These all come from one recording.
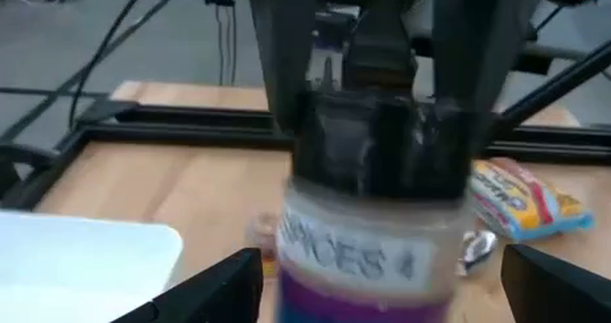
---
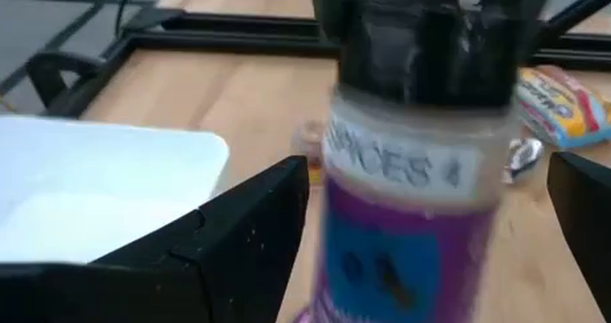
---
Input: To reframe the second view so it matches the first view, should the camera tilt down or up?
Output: Up.
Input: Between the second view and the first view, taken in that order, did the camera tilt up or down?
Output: Up.
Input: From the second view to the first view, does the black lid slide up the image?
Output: No.
